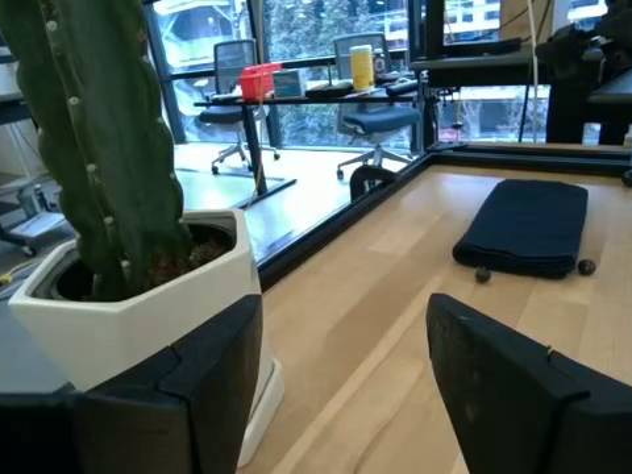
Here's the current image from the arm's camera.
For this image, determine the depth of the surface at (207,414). 6.6cm
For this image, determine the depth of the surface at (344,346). 36.8cm
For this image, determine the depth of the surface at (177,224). 25.3cm
